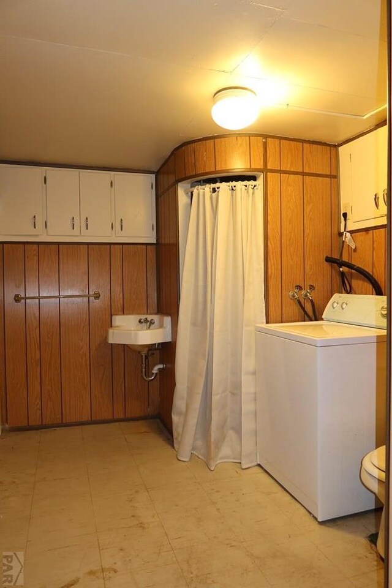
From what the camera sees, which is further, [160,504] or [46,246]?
[46,246]

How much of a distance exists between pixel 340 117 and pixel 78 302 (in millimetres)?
2426

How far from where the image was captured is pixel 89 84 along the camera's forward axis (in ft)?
6.55

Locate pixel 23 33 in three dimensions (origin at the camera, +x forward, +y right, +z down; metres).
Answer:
(1.60, -0.69, -1.05)

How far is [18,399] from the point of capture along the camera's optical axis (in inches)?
129

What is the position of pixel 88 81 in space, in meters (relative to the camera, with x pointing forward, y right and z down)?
(1.96, -0.53, -1.05)

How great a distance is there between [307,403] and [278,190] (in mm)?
1406

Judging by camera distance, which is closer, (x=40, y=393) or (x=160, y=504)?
(x=160, y=504)

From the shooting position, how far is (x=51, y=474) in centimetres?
254

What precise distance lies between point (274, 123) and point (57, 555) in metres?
2.61

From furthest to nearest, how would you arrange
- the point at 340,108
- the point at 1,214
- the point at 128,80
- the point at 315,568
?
1. the point at 1,214
2. the point at 340,108
3. the point at 128,80
4. the point at 315,568

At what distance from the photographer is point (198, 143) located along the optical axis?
273 centimetres

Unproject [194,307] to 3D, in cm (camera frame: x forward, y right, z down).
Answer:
(281, -1, 10)

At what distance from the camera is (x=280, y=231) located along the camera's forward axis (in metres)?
2.67

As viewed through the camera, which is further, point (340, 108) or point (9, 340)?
point (9, 340)

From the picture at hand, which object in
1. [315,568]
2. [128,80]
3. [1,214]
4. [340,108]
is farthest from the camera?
[1,214]

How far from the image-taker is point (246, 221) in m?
2.64

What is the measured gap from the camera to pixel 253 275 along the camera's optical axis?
2615 millimetres

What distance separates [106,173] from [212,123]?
50.8 inches

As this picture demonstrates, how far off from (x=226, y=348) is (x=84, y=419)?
1598 millimetres

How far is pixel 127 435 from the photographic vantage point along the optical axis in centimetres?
321

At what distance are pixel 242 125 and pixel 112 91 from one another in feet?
2.34

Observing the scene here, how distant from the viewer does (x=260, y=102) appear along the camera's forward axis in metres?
2.23
